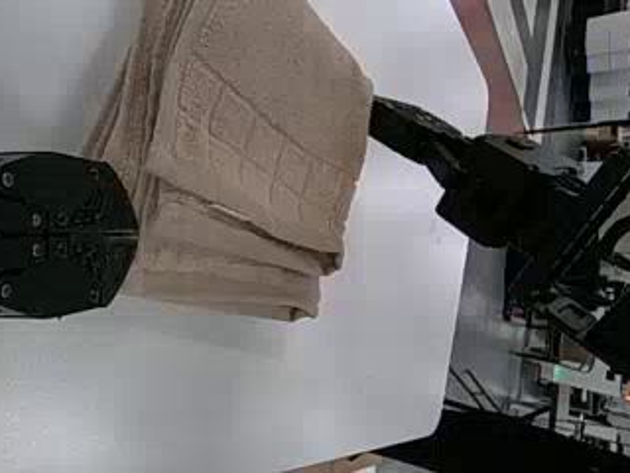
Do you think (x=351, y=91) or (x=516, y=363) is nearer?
(x=351, y=91)

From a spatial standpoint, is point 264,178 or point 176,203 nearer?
point 176,203

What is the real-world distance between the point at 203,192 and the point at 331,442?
11.85 inches

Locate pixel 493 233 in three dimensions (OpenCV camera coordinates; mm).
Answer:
(103, -2, 258)

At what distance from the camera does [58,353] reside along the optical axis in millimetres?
199

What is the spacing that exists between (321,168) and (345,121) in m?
0.040

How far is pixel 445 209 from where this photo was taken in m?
0.268

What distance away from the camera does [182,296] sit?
245 mm

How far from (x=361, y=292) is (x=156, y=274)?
0.261 meters

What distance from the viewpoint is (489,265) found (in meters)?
3.829

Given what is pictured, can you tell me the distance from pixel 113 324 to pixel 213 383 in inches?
3.59

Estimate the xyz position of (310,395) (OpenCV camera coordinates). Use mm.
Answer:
(-5, 142, 384)

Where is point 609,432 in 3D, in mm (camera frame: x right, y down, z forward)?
(2627, 1760, 4030)

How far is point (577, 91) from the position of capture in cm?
707.7

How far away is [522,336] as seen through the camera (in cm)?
465.7

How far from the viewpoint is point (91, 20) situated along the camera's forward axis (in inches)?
7.97

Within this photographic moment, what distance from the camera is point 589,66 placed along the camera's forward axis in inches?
268.75

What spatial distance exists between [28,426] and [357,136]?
0.888 feet

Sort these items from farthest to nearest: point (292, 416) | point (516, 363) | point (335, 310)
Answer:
point (516, 363) → point (335, 310) → point (292, 416)

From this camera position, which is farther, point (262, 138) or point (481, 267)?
point (481, 267)

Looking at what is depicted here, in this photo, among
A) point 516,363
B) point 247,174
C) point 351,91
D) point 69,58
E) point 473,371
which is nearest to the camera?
point 69,58

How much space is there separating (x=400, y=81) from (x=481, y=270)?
3.387m

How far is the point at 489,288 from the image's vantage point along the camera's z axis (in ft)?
12.609
